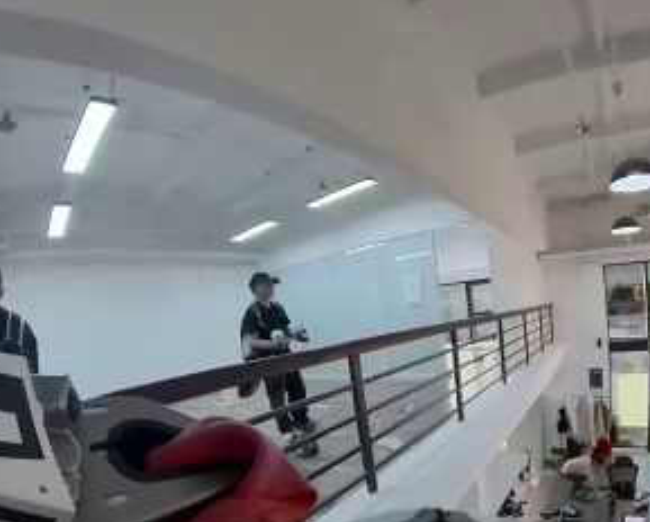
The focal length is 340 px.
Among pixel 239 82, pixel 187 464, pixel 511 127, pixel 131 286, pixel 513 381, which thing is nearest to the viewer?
pixel 187 464

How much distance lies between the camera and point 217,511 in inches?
6.79

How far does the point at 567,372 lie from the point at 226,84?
754.7 cm

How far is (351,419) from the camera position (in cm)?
171.8

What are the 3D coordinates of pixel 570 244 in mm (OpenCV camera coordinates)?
(4988, -603, 5974)

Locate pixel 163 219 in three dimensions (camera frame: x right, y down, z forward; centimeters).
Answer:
(-299.6, -82.8, 661.9)

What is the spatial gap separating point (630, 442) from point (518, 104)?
721.3 cm

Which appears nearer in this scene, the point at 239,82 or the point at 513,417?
the point at 239,82

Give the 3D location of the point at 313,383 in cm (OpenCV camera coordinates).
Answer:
(-28.8, 225.7, 625.8)

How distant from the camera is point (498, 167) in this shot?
3.958 meters

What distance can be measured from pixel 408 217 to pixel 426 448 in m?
4.080

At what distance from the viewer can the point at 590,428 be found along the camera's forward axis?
16.113 ft

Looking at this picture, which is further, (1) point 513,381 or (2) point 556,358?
(2) point 556,358

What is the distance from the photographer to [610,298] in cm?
541.7

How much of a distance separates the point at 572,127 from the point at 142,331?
780.3 centimetres

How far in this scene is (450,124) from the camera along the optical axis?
118.69 inches

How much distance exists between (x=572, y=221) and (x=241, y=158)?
6.312 m

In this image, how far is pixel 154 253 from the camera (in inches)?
258.84

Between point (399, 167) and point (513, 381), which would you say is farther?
point (513, 381)

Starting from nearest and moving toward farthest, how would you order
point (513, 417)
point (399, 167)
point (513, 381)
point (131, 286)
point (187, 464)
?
point (187, 464)
point (399, 167)
point (513, 417)
point (513, 381)
point (131, 286)

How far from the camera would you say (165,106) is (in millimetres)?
3980

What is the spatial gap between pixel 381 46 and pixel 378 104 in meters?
0.508

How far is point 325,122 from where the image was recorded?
1820 mm
